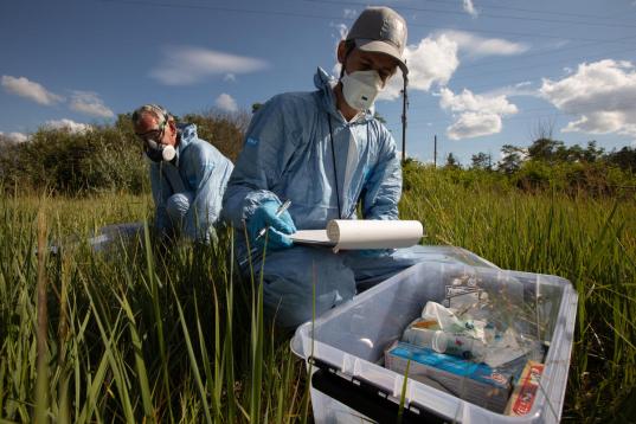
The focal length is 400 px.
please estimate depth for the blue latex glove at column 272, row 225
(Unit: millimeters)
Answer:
Approx. 1015 mm.
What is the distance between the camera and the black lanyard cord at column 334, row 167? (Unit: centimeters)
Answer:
Approx. 126.4 cm.
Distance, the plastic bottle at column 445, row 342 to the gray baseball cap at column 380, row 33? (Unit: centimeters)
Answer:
Approx. 87.8 cm.
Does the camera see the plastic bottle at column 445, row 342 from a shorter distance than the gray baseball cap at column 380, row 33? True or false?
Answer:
True.
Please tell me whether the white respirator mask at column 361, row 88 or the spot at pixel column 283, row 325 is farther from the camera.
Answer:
The white respirator mask at column 361, row 88.
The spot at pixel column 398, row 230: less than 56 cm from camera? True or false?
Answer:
False.
